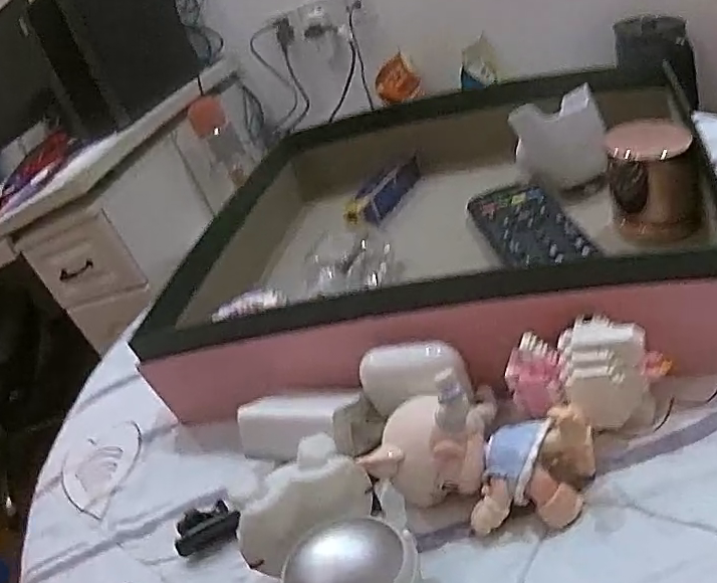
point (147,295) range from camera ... 116.7 cm
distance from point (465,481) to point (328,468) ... 4.7 cm
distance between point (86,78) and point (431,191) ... 101.9 cm
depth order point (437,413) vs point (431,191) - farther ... point (431,191)
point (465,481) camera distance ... 20.1 cm
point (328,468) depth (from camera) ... 19.8 cm
